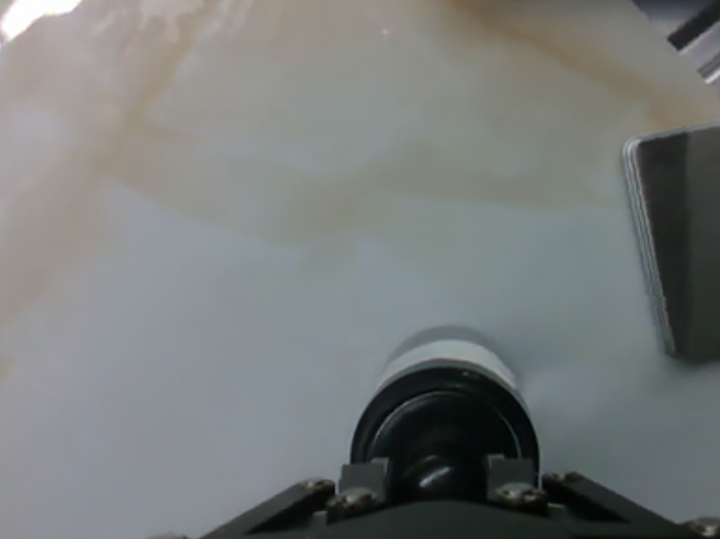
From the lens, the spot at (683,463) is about 385 millimetres away.
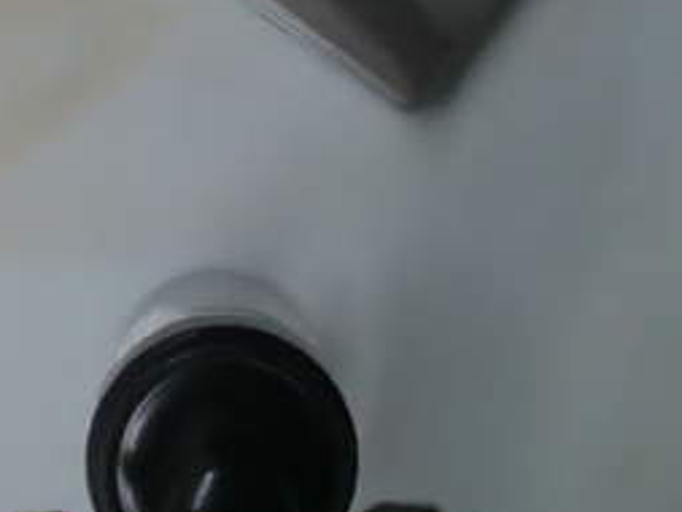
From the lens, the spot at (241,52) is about 386 millimetres away.
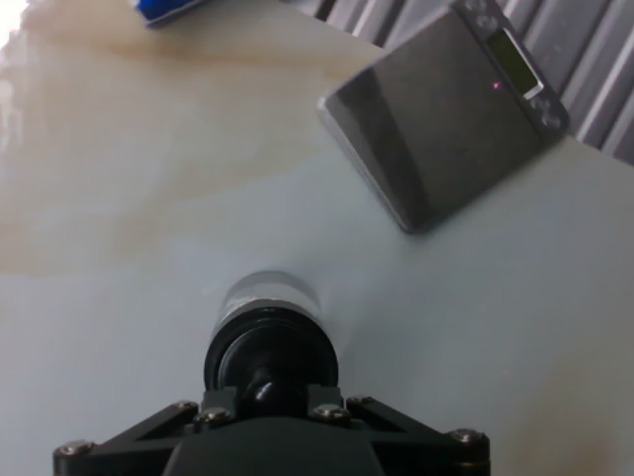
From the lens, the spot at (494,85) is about 377 millimetres away.
